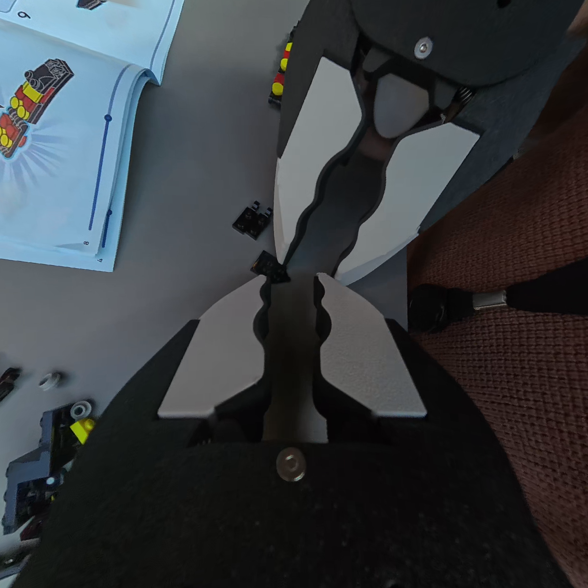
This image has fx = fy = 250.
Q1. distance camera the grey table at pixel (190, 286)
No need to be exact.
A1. Somewhere near 5in.

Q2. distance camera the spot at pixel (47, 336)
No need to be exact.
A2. Somewhere near 5in.

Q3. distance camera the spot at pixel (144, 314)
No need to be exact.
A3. Somewhere near 5in.

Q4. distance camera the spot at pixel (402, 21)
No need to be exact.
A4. Somewhere near 3in.

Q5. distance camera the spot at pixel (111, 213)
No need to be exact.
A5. Somewhere near 5in.

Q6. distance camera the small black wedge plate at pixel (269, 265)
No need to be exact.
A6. Somewhere near 6in.

